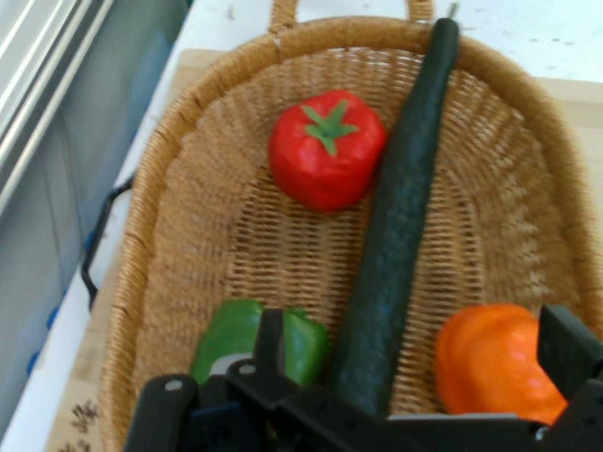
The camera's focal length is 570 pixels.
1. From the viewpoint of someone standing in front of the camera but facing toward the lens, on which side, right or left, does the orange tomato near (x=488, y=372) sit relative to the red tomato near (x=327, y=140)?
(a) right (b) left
(b)
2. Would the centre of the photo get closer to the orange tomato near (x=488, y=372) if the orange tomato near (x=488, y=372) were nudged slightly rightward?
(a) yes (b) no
(b)
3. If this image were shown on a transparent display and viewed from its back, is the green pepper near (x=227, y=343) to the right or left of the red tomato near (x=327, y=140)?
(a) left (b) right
(b)
